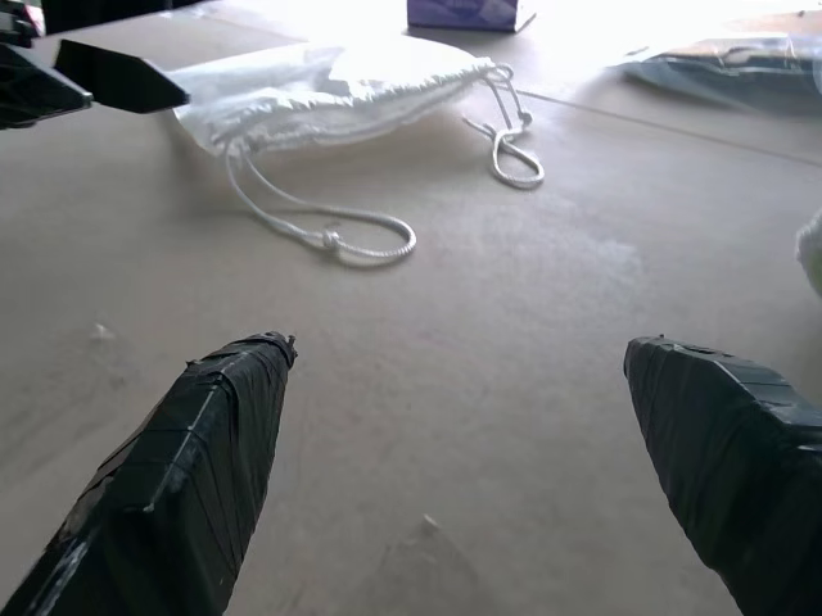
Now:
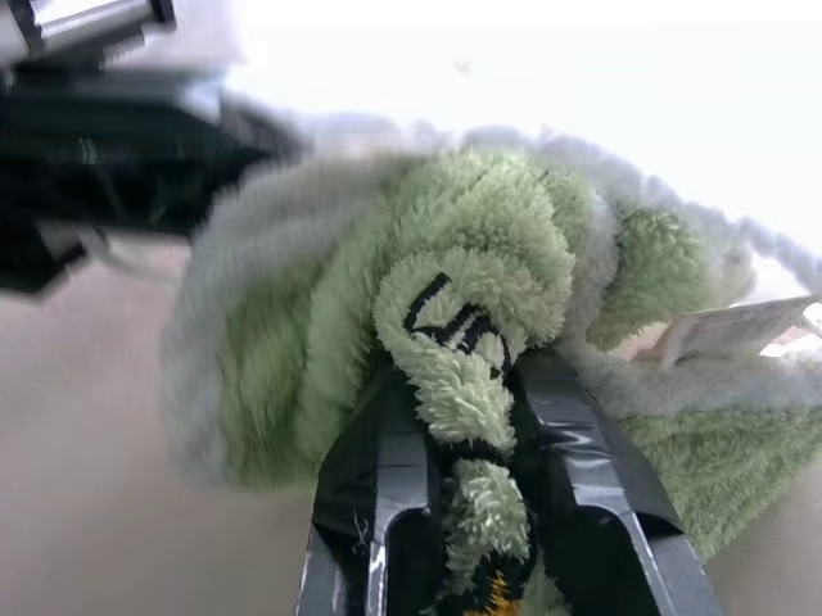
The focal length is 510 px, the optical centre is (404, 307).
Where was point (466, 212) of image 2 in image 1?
out of view
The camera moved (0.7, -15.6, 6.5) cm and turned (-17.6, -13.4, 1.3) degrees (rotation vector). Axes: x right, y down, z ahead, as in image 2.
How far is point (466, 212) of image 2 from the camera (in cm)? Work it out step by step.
Match in image 1: out of view, so can't triangulate
Depth ≈ 7.4 cm
